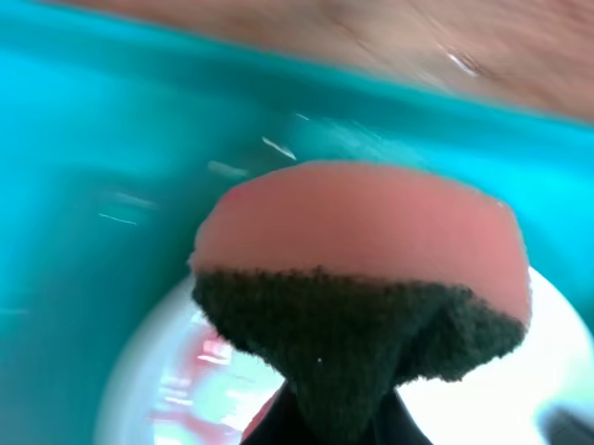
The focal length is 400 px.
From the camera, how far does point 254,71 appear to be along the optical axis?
145mm

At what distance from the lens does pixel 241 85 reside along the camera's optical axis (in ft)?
0.48

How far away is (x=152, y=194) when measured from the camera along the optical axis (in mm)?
155

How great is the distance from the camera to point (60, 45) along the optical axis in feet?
0.46

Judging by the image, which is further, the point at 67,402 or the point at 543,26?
the point at 67,402

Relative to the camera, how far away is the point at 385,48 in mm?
144

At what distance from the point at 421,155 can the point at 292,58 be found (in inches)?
2.31

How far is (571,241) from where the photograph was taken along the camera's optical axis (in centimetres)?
15.1

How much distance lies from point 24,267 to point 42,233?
16 millimetres

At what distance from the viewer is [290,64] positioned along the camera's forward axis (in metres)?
0.14

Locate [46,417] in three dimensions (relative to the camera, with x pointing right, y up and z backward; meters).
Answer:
(-0.103, -0.081, -0.175)

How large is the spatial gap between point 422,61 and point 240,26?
0.07 metres

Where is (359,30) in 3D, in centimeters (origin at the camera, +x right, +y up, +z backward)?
(2.3, 7.0, -14.3)

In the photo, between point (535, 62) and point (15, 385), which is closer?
point (535, 62)

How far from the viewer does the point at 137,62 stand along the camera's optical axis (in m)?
0.14

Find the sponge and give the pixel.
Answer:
[360,249]

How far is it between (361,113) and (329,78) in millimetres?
17

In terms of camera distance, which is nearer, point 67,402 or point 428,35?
point 428,35
